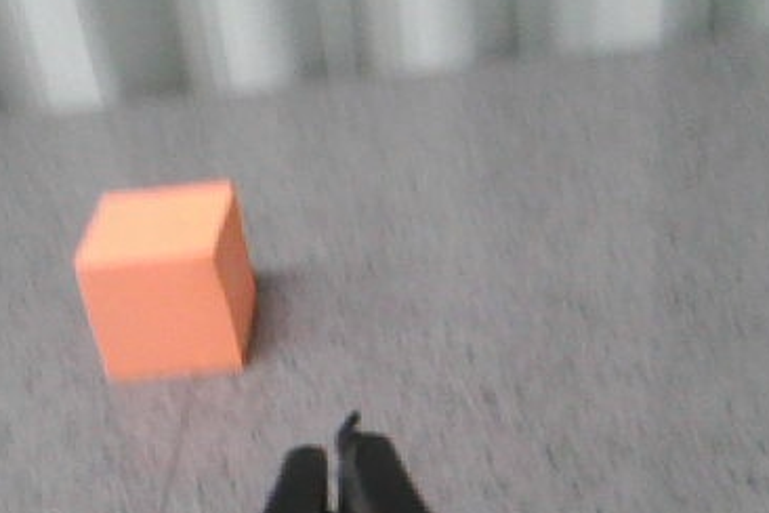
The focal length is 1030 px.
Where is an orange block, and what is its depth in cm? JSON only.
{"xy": [167, 278], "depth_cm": 42.4}
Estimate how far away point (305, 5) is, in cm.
70.9
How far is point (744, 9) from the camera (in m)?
0.71
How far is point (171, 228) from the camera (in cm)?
44.1
